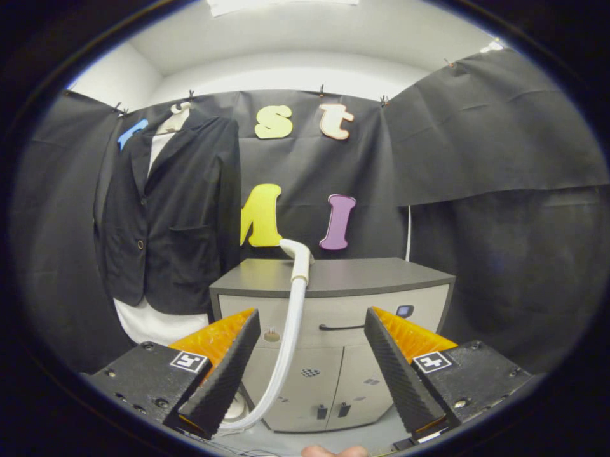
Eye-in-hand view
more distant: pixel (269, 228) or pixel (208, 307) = pixel (269, 228)
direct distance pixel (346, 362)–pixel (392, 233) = 806 mm
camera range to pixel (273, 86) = 943 mm
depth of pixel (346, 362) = 365 mm
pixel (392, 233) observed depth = 1006 mm
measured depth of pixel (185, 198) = 428 mm
